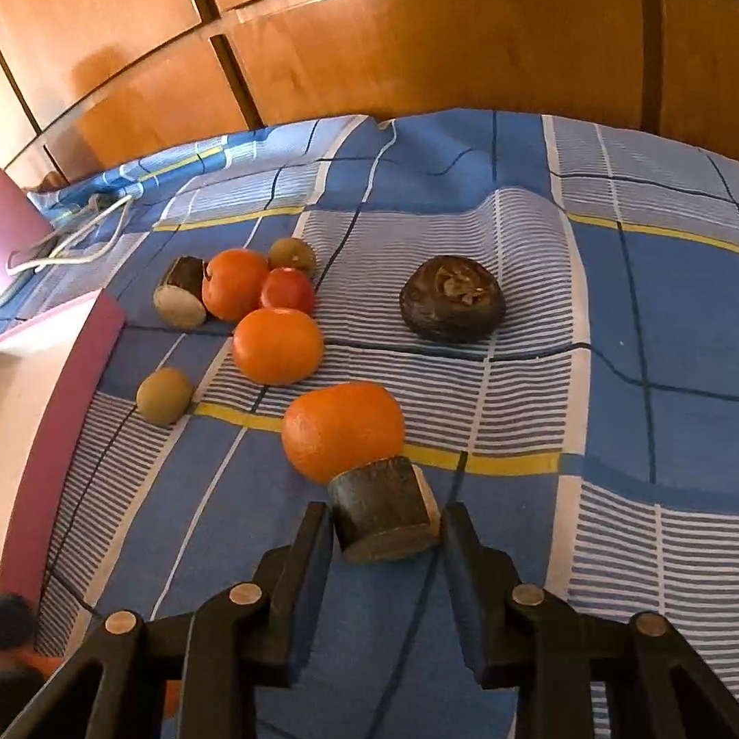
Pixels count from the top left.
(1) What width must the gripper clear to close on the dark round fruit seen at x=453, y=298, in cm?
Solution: 4.4 cm
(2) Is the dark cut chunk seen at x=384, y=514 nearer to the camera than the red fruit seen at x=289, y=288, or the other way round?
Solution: the dark cut chunk
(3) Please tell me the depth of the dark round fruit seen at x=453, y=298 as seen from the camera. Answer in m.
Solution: 0.162 m
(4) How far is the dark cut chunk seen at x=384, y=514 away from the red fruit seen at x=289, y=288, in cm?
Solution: 12.1 cm
